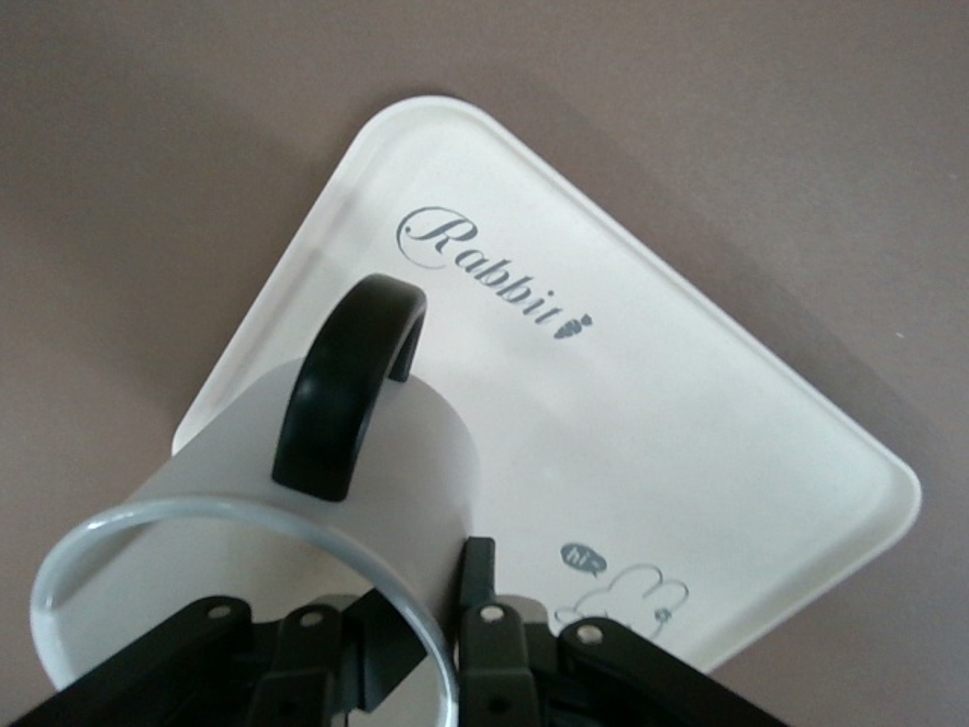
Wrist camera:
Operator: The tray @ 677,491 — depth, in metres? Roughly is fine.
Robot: 0.29 metres or so.
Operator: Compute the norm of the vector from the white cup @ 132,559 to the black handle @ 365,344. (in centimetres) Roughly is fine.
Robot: About 9 centimetres apart.
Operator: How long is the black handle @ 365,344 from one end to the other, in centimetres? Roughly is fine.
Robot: 5 centimetres end to end.
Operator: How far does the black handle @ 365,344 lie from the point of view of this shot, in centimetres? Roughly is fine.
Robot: The camera is 11 centimetres from the black handle @ 365,344.
